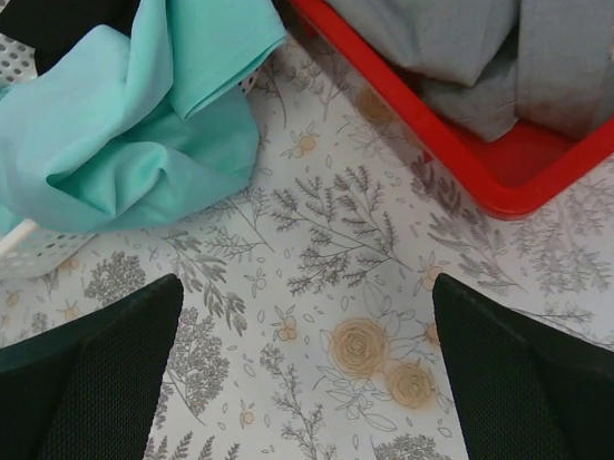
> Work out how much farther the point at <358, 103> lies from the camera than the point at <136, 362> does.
That's about 22.5 cm.
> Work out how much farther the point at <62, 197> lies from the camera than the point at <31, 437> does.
That's about 14.2 cm.
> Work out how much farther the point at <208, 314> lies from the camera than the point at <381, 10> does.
That's about 5.9 cm.
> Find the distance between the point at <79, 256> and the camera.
Looks like 38.0 cm.
